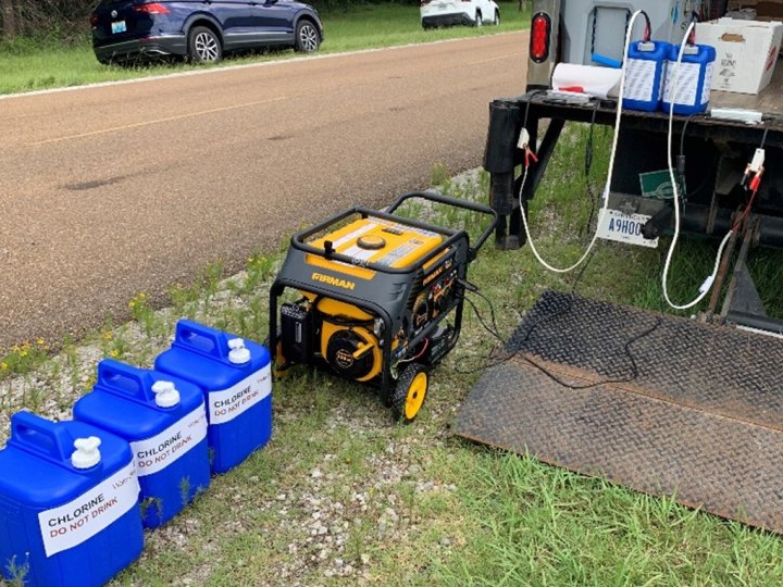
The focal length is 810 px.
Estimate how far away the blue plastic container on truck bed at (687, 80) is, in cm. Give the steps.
Edge pixels: (693, 44), (682, 115)
True span ≈ 33.0 cm
Span in pixels = √((693 - 682)² + (115 - 44)²) = 72 px
Distance = focal length · true span / span in pixels = 810 · 33.0 / 72 = 371.2 cm
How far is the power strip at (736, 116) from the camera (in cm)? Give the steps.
Edge pixels: (709, 111), (762, 119)
True span ≈ 24.4 cm
Span in pixels = √((762 - 709)² + (119 - 111)²) = 54 px
Distance = focal length · true span / span in pixels = 810 · 24.4 / 54 = 366.0 cm
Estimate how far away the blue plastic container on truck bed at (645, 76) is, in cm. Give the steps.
Edge pixels: (652, 40), (638, 110)
True span ≈ 33.4 cm
Span in pixels = √((652 - 638)² + (110 - 40)²) = 71 px
Distance = focal length · true span / span in pixels = 810 · 33.4 / 71 = 381.0 cm
